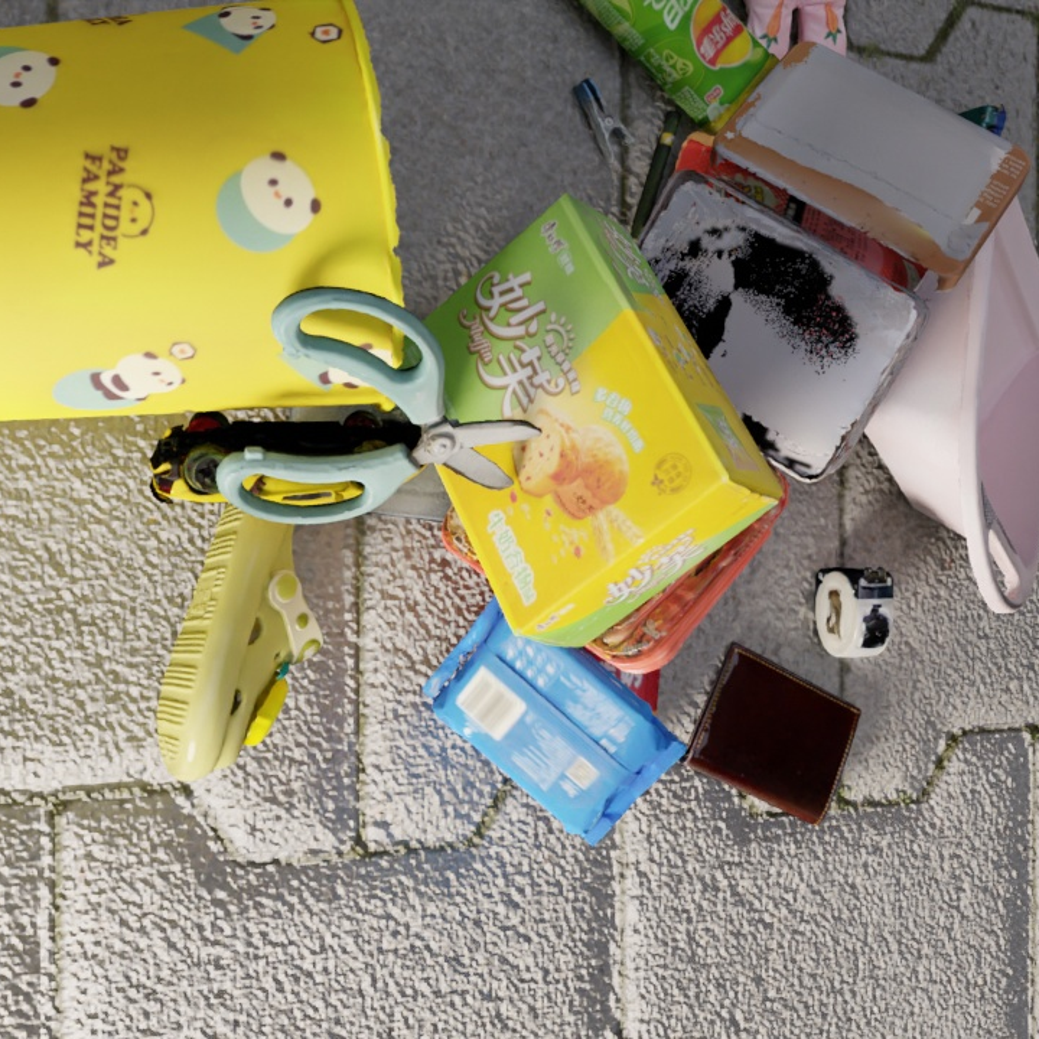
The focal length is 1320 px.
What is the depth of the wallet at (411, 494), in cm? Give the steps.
Endpoints: (305, 407), (439, 520)
Real size ~ 11.2 cm
Apparent size = sqrt((439 - 305)**2 + (520 - 407)**2) = 175 px
Depth = focal length * real size / apparent size = 1320 * 11.2 / 175 = 84.5 cm
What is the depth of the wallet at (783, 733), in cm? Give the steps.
Endpoints: (706, 702), (843, 767)
Real size ~ 11.0 cm
Apparent size = sqrt((843 - 706)**2 + (767 - 702)**2) = 152 px
Depth = focal length * real size / apparent size = 1320 * 11.0 / 152 = 95.5 cm
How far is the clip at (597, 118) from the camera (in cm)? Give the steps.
Endpoints: (583, 79), (623, 166)
Real size ~ 6.6 cm
Apparent size = sqrt((623 - 583)**2 + (166 - 79)**2) = 96 px
Depth = focal length * real size / apparent size = 1320 * 6.6 / 96 = 90.8 cm
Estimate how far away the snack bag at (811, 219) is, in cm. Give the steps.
Endpoints: (677, 144), (920, 273)
Real size ~ 19.6 cm
Apparent size = sqrt((920 - 677)**2 + (273 - 144)**2) = 275 px
Depth = focal length * real size / apparent size = 1320 * 19.6 / 275 = 94.1 cm
